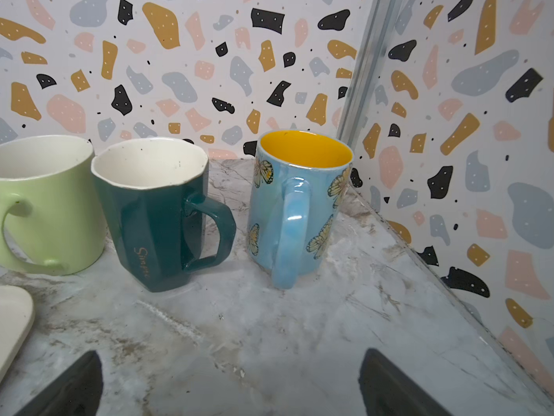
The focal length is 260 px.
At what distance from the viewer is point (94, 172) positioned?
0.159 meters

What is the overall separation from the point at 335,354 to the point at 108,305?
0.193 meters

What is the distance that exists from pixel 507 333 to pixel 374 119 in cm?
32.3

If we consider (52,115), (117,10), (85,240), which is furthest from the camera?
(52,115)

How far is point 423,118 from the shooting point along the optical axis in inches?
15.94

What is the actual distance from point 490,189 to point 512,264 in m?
0.075

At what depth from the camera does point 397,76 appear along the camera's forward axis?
439 millimetres

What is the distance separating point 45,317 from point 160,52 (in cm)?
36.8

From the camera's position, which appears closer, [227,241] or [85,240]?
[227,241]

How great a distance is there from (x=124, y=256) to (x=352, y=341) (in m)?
0.197

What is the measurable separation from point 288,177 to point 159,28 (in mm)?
332

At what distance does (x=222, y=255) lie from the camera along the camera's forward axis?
18.7 cm

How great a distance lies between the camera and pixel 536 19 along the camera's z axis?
296 millimetres

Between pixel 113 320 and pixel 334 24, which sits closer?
pixel 113 320

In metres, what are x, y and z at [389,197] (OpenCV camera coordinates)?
(0.176, -0.015, 0.468)

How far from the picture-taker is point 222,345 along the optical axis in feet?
0.664

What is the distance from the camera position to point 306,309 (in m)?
0.247

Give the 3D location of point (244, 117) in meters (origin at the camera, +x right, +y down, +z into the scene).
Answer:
(-0.063, -0.151, 0.476)

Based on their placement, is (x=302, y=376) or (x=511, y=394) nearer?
(x=302, y=376)

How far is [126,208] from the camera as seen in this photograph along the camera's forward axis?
16.1 cm

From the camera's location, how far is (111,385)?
16.2cm

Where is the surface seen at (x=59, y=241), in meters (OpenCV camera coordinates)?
(-0.181, 0.026, 0.192)

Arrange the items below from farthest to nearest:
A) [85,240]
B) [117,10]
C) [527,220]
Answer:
1. [117,10]
2. [527,220]
3. [85,240]
